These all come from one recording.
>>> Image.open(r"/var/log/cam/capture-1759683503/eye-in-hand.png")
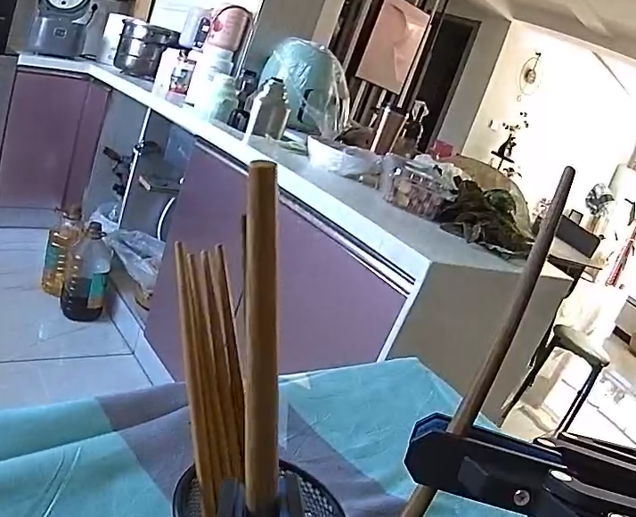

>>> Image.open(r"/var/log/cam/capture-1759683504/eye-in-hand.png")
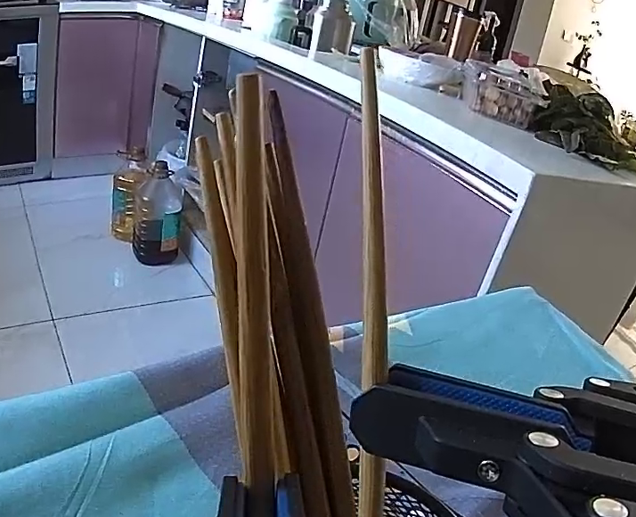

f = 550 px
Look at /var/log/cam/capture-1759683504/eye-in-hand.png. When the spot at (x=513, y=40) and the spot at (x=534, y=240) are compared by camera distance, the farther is the spot at (x=513, y=40).
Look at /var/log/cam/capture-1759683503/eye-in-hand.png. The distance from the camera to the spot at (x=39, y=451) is 0.31 meters.
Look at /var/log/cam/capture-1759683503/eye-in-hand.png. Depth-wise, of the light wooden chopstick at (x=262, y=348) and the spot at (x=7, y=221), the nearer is the light wooden chopstick at (x=262, y=348).
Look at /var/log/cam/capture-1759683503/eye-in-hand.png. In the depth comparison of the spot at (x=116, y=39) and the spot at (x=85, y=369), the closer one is the spot at (x=85, y=369).
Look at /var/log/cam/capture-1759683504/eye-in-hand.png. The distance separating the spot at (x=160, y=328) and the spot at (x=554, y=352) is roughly 1.26 meters.
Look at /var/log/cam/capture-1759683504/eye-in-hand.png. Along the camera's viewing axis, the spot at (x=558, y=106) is 0.97 meters out.
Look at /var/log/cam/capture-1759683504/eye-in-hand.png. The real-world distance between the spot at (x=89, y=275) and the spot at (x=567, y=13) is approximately 4.56 meters.
